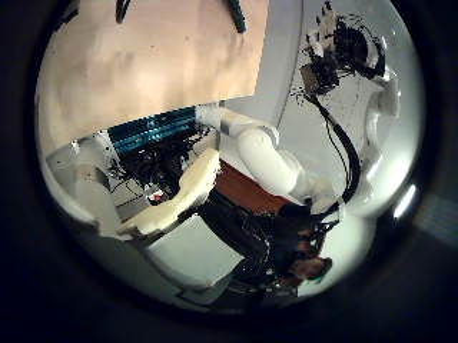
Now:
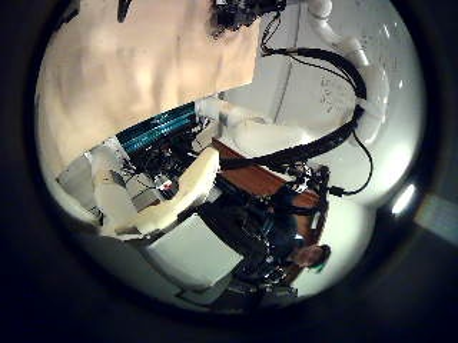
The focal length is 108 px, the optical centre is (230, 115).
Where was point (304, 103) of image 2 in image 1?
[304, 117]
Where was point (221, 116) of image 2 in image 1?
[222, 124]
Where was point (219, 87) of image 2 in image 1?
[221, 95]
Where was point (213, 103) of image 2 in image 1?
[215, 110]
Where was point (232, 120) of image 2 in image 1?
[235, 128]
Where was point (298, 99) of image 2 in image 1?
[298, 113]
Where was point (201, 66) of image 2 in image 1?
[205, 70]
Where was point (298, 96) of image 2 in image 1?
[298, 110]
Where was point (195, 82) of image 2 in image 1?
[197, 86]
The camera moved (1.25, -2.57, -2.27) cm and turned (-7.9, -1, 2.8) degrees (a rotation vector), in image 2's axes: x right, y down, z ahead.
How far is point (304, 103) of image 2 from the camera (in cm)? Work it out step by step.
Match in image 1: (304, 117)
Lens distortion: too large to triangulate
Depth by eye ≈ 91.5 cm
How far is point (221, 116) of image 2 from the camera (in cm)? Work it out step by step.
Match in image 1: (222, 124)
Lens distortion: small
Corrected for the turn = (222, 124) rotated by (7.9, 1, -2.8) degrees = (224, 109)
Disparity in y = 109 - 116 = -7 px, too small to triangulate
Depth by eye ≈ 39.9 cm
